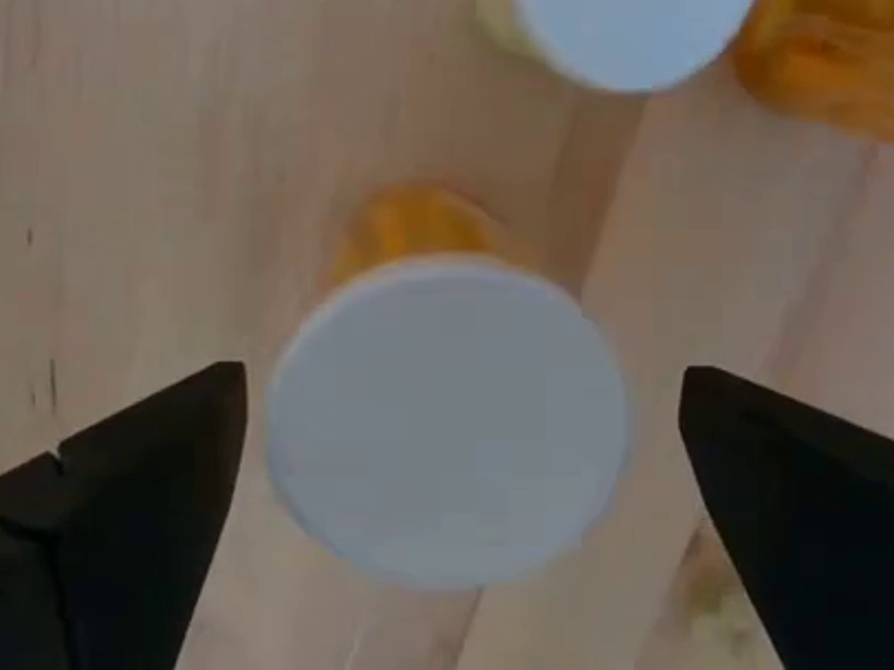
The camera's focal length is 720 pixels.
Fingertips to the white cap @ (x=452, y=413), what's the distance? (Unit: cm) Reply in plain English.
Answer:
Straight-line range from the fingertips to the white cap @ (x=452, y=413): 2 cm.
